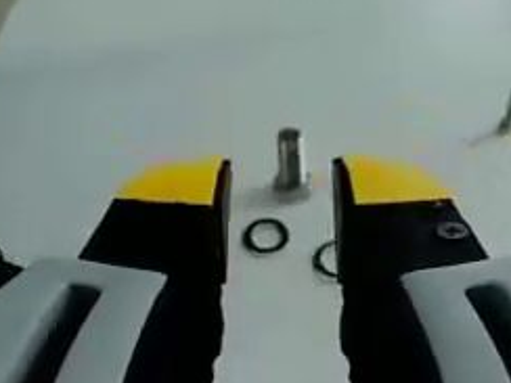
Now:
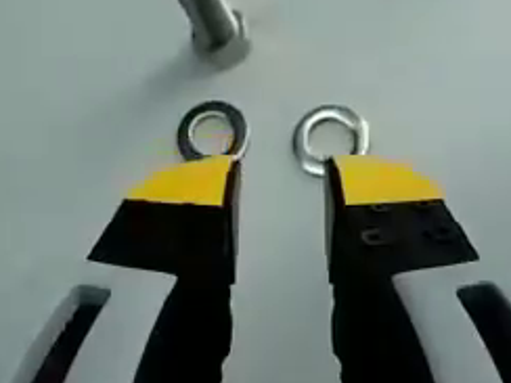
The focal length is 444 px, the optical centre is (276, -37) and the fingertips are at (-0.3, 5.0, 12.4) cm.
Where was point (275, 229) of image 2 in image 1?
[293, 300]
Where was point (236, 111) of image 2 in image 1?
[286, 229]
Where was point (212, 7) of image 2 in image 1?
[296, 163]
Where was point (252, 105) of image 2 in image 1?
[298, 229]
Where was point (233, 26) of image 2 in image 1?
[303, 180]
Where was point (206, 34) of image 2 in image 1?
[286, 178]
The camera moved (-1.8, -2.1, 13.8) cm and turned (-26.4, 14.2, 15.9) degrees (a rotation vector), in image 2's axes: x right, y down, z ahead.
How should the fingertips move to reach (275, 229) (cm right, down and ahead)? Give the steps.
Same point in image 1: (293, 300)
Lens distortion: too large to triangulate
Depth by eye ≈ 17.2 cm
Right of the camera ≈ -0.1 cm
Down from the camera ≈ 11.8 cm
From the fingertips = (right, down, depth) − fingertips = (-0.1, 11.8, 17.2) − (-0.3, 5.0, 12.4) = (0.2, 6.8, 4.8) cm
Would closing now pinch that exact spot? no
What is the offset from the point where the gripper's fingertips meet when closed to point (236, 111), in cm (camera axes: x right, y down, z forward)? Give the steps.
Same point in image 1: (286, 229)
Lens distortion: too large to triangulate
Depth by eye ≈ 20.8 cm
Right of the camera ≈ -2.0 cm
Down from the camera ≈ 7.2 cm
From the fingertips = (right, down, depth) − fingertips = (-2.0, 7.2, 20.8) − (-0.3, 5.0, 12.4) = (-1.7, 2.2, 8.4) cm
Would closing now pinch that exact spot? no
